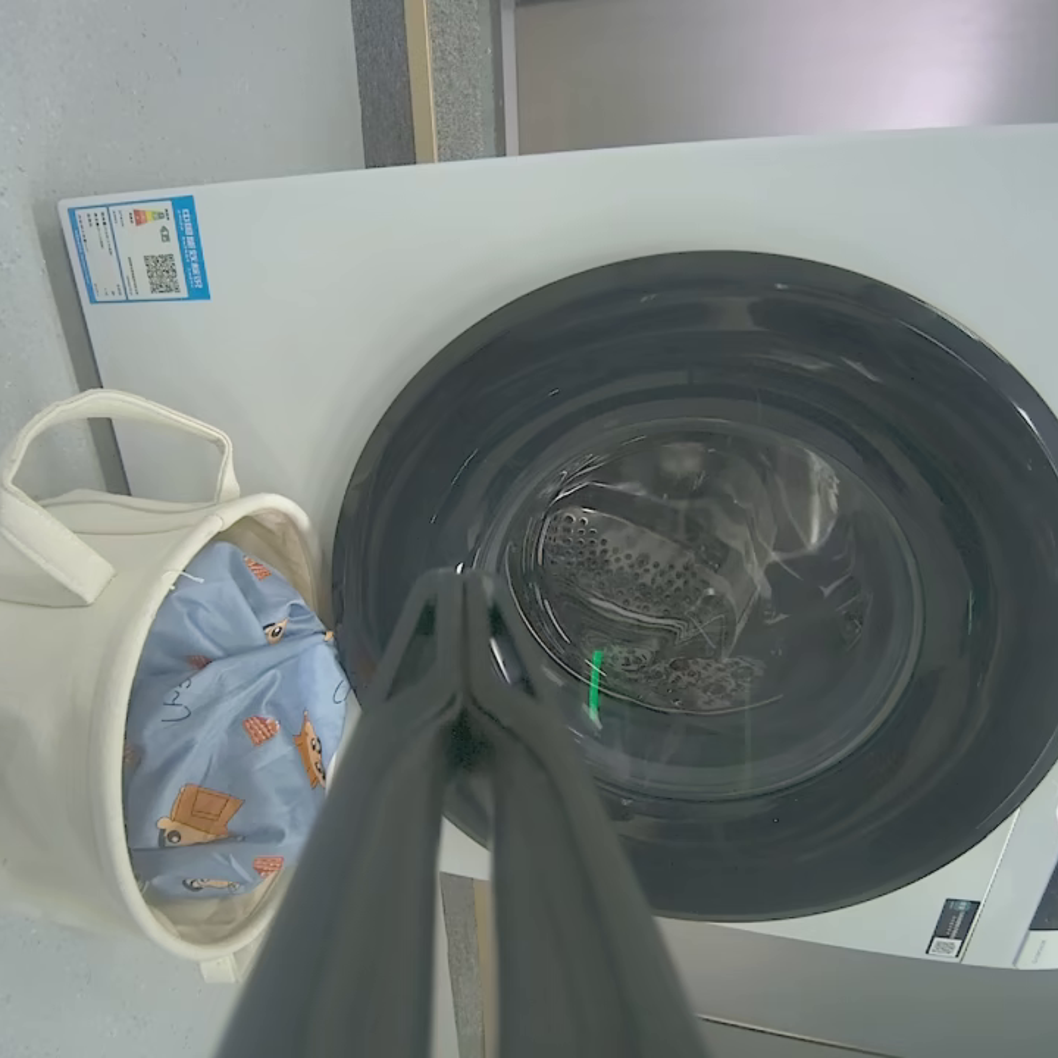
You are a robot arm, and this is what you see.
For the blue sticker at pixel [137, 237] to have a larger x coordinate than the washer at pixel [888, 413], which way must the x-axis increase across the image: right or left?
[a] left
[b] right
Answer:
a
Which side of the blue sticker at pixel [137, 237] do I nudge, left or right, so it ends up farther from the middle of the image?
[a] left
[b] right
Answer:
b
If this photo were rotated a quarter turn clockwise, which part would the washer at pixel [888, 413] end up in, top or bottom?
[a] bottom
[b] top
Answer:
a
